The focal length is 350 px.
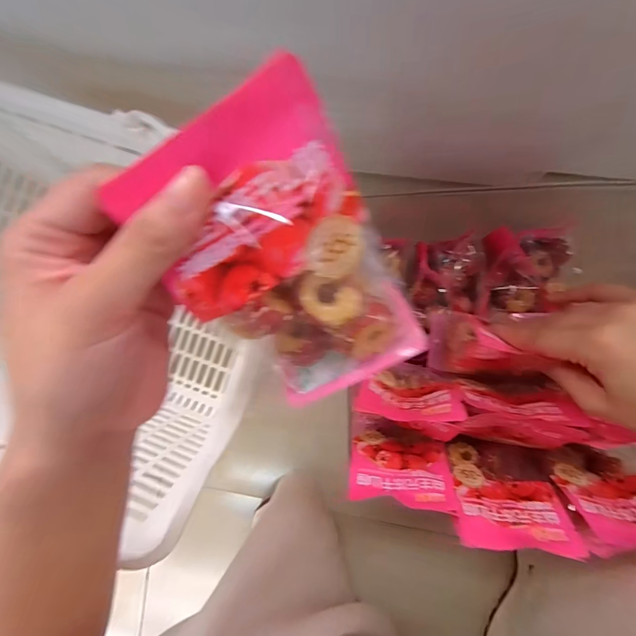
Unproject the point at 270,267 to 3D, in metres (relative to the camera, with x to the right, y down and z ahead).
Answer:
(-0.018, -0.019, 0.134)

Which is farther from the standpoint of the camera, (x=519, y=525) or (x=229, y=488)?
(x=229, y=488)

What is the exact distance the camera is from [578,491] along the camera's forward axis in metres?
0.266

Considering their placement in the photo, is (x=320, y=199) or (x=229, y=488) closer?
(x=320, y=199)

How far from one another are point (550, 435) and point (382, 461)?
127mm

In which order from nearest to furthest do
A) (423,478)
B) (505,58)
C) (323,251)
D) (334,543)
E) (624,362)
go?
(323,251) → (624,362) → (423,478) → (334,543) → (505,58)

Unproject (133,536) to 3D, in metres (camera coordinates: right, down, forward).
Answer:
(-0.144, 0.171, 0.275)

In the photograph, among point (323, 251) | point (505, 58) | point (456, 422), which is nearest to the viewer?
point (323, 251)

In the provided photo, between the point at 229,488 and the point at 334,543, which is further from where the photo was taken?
the point at 229,488

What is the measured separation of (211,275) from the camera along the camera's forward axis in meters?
0.131

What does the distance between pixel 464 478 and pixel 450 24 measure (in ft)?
1.802

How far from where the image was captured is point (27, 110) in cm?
32.2

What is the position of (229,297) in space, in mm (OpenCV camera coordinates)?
(-34, -8, 134)

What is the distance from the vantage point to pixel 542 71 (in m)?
0.434

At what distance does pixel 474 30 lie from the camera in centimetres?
45.5

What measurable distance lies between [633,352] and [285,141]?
0.208 m

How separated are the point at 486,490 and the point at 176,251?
289 millimetres

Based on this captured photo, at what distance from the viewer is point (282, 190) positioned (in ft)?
0.402

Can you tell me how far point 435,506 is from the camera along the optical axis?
0.824 feet

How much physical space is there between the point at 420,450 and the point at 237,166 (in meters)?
0.277

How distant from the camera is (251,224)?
128mm

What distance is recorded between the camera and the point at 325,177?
12.3cm

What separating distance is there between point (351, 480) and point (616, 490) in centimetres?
20.4
